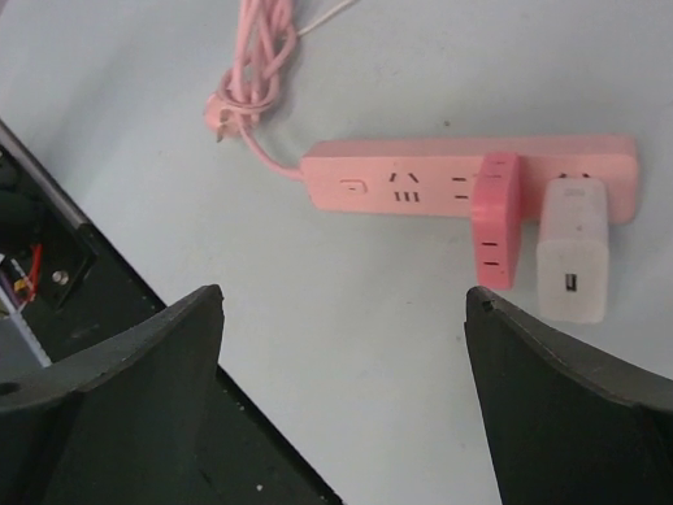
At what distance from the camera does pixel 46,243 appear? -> 50.7 centimetres
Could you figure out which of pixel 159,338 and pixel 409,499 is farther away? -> pixel 409,499
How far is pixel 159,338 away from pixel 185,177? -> 36.9 centimetres
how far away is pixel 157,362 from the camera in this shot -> 9.9 centimetres
